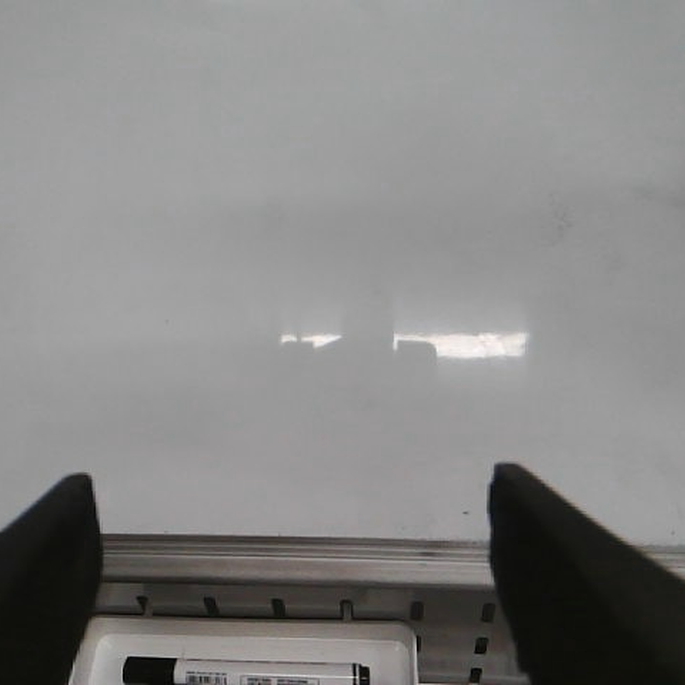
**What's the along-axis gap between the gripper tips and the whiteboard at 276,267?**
7.2in

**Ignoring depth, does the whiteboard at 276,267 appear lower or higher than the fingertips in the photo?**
higher

